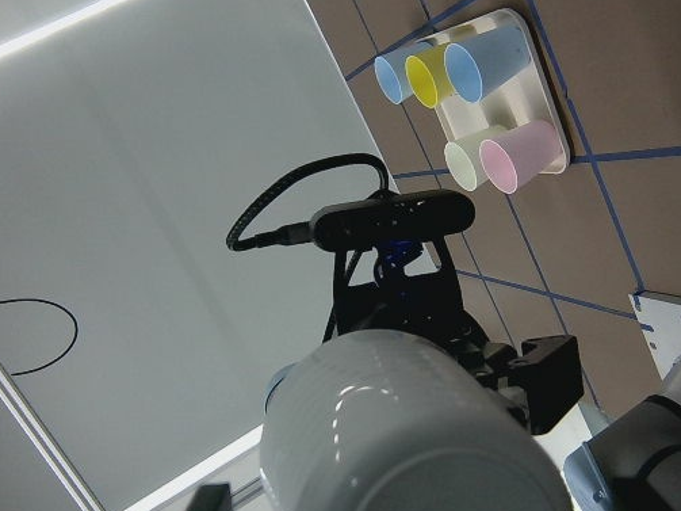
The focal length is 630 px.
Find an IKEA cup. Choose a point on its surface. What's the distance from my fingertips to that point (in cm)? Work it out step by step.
Where the fingertips would meet: pixel (418, 501), depth ≈ 16.0 cm
IKEA cup: pixel (513, 155), depth ≈ 77.0 cm
Ahead = object depth - fingertip depth = 77.0 - 16.0 = 61.0 cm
Right of the fingertips ≈ 15.9 cm
Down from the fingertips ≈ -19.6 cm
Distance = √(ahead² + right² + down²) = √(61.0² + 15.9² + (-19.6)²) = 66.0 cm
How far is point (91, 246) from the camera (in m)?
1.578
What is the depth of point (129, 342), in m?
1.650
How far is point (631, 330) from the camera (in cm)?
89.7
